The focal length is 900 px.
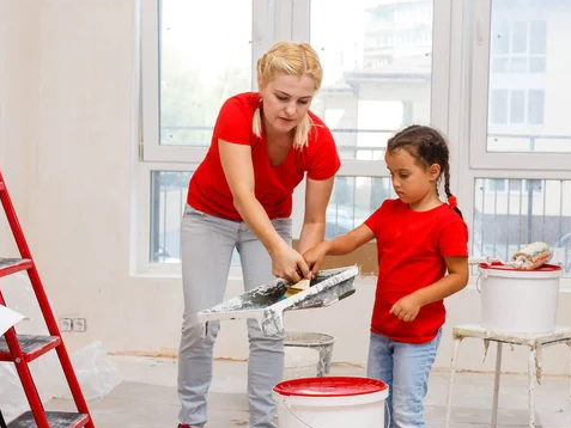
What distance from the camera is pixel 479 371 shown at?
414cm

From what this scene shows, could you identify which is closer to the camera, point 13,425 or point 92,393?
point 13,425

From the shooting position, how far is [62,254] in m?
4.32

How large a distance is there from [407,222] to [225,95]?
2.17 metres

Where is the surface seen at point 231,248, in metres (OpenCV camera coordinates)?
(-0.16, 0.10, 2.71)

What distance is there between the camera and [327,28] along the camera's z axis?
425 cm

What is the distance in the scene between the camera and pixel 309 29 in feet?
13.9

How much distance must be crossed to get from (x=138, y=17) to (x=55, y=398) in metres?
1.87

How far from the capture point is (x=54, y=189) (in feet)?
14.1

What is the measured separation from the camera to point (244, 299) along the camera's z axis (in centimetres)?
226

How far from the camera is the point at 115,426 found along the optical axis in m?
3.18

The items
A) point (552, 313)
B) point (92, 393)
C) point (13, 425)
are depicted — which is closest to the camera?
point (13, 425)

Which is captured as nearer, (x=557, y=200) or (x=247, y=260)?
(x=247, y=260)

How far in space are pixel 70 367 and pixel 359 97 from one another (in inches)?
86.2

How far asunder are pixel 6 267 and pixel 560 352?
2.72 meters

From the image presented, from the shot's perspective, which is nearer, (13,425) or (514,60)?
(13,425)

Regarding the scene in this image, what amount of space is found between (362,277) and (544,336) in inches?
57.6

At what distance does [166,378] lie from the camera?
391cm

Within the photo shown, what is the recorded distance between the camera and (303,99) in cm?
236

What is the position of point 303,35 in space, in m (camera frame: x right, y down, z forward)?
(0.08, -0.84, 4.23)

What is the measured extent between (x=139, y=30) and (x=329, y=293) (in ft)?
8.25

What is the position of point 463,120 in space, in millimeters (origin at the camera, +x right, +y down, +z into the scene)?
(829, -437, 4178)

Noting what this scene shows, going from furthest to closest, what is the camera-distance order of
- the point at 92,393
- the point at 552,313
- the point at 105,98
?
the point at 105,98 → the point at 92,393 → the point at 552,313
